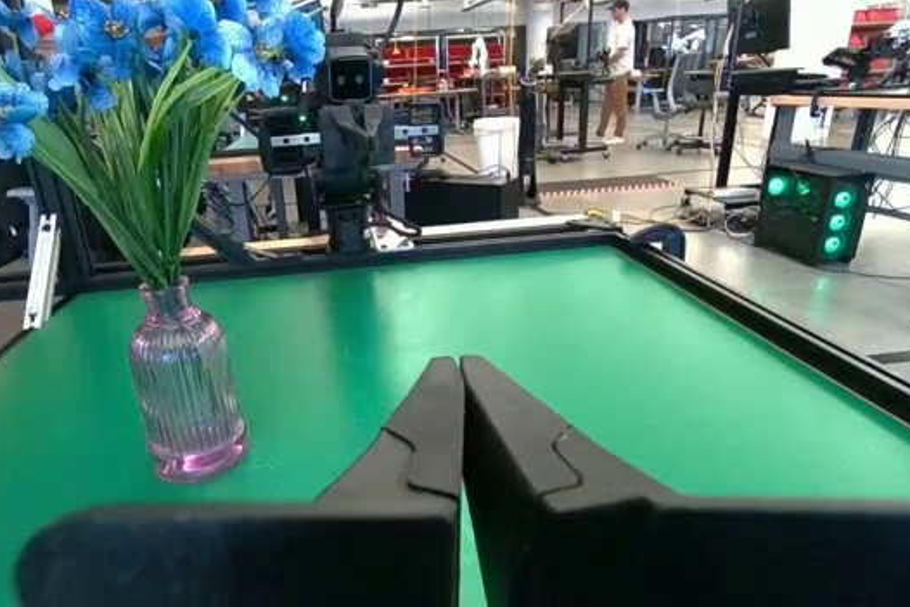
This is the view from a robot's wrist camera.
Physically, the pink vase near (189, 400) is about 12.5cm in length.
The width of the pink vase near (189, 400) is 5.8cm.
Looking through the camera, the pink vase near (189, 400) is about 34.9cm away.
